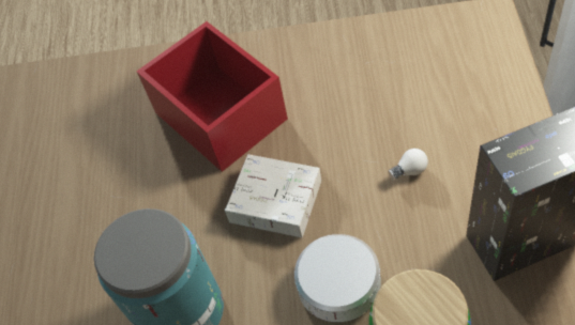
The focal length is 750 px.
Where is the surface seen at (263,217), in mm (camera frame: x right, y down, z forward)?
(-25, 58, 784)

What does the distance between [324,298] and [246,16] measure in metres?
1.709

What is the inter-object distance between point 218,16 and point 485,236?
174.6cm

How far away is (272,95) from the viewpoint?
837mm

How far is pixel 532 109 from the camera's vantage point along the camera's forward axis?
0.850 metres

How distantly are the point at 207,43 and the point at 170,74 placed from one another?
0.188ft

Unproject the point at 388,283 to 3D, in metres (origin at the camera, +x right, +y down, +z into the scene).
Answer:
(0.085, 0.103, 0.621)

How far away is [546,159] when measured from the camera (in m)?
0.617

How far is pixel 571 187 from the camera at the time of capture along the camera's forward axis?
2.066 ft

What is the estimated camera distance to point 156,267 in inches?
25.08

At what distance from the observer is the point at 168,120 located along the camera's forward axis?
35.03 inches

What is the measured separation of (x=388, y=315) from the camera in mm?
605

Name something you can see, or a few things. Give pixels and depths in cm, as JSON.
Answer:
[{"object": "bin", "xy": [211, 92], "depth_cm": 92.1}, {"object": "jar", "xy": [159, 279], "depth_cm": 63.0}, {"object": "box", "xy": [274, 196], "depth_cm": 79.7}]

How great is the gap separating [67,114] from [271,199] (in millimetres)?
300

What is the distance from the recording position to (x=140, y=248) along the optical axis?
650 millimetres
